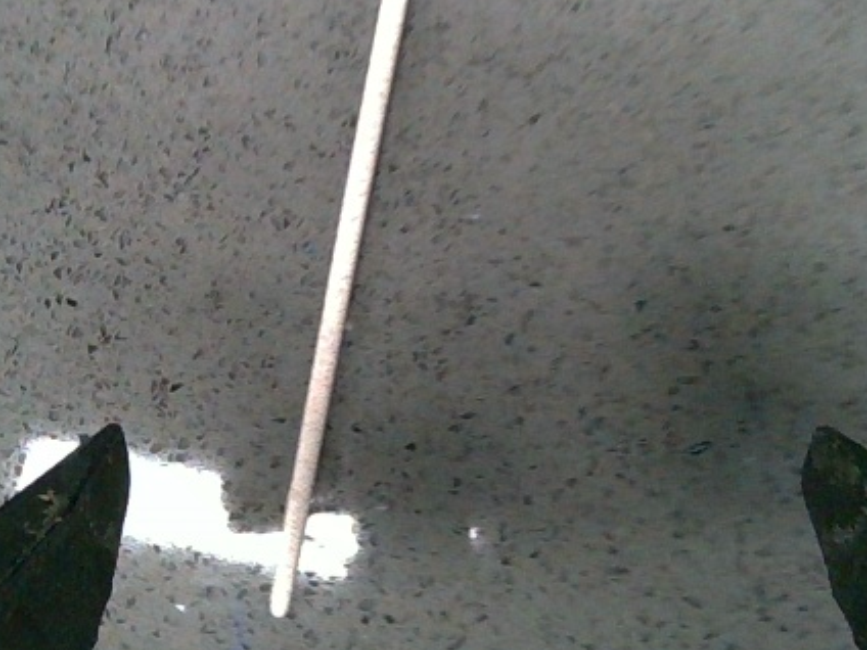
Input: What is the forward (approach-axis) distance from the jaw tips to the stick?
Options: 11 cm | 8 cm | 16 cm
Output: 8 cm
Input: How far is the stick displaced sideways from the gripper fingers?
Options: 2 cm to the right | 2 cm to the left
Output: 2 cm to the left
